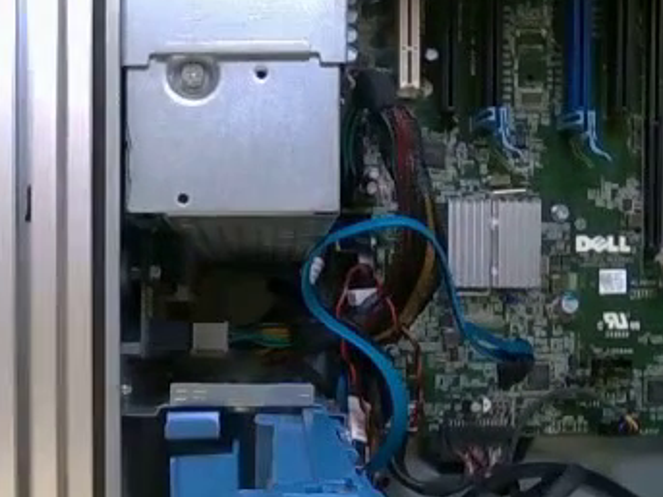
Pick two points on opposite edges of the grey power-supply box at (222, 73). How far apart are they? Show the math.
True span ≈ 6.3 cm
Endpoints: (124, 73), (339, 73)
Span in the image = 339 − 124 = 215 px
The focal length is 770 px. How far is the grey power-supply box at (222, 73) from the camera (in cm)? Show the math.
Distance = focal length × true span / span in the image = 770 × 6.3 / 215 = 22.6 cm
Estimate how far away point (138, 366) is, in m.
0.253
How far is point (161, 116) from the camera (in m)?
0.223
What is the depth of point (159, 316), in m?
0.258
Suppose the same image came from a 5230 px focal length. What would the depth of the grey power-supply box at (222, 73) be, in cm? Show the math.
Distance = focal length × true span / span in the image = 5230 × 6.3 / 215 = 153.3 cm
